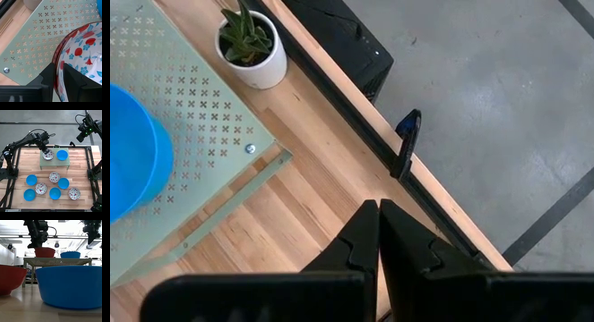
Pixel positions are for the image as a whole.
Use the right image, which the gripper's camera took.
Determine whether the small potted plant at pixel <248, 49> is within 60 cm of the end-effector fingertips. yes
